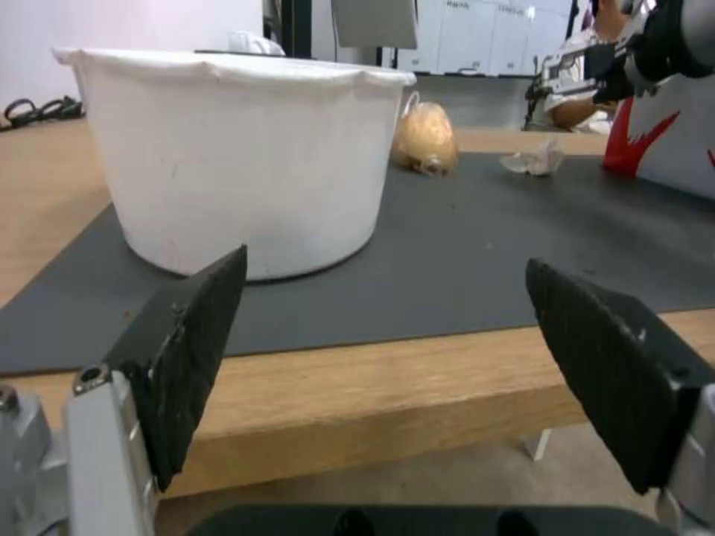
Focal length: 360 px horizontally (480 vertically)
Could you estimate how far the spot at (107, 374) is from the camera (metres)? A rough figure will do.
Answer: Roughly 0.07 metres from the viewpoint.
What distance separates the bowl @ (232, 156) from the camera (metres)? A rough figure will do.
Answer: It's 0.19 metres away.
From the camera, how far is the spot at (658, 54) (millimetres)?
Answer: Approximately 369 millimetres.
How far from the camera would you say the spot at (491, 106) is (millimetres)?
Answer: Roughly 3018 millimetres from the viewpoint.
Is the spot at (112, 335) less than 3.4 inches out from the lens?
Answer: nope
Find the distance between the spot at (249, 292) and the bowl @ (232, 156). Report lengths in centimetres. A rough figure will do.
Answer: roughly 6 centimetres
